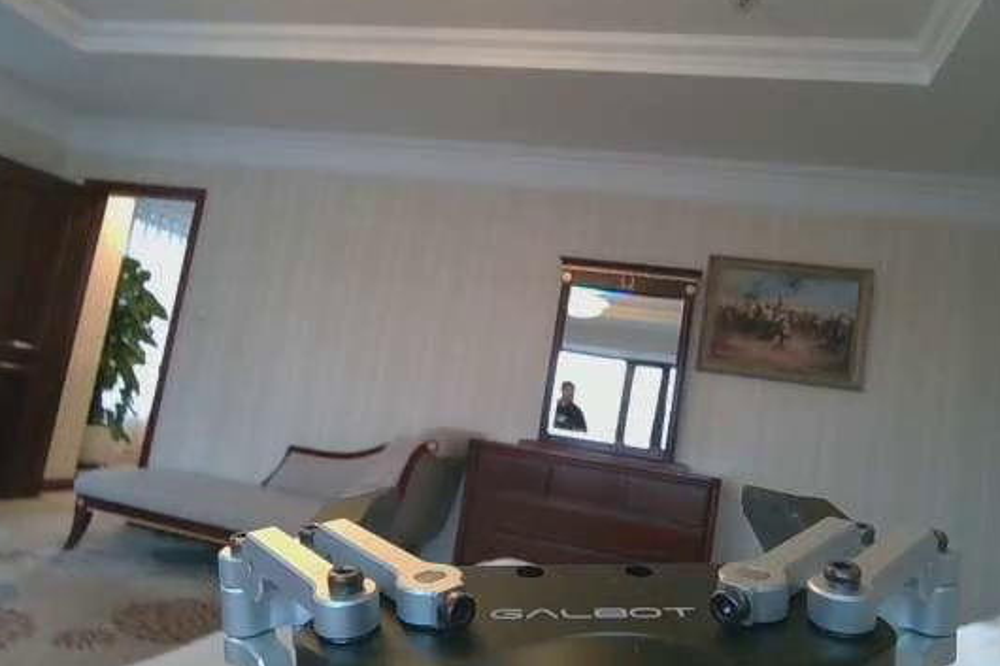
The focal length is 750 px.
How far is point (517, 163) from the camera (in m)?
4.108
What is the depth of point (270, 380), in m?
4.237
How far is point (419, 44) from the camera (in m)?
3.234
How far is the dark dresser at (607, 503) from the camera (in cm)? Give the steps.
Actual span ≈ 113.2 cm
Opposite edges: (462, 501), (715, 506)
Span in the image = √((715 - 462)² + (506 - 501)²) = 253 px
Distance = focal length × actual span / span in the image = 750 × 113.2 / 253 = 335.6 cm
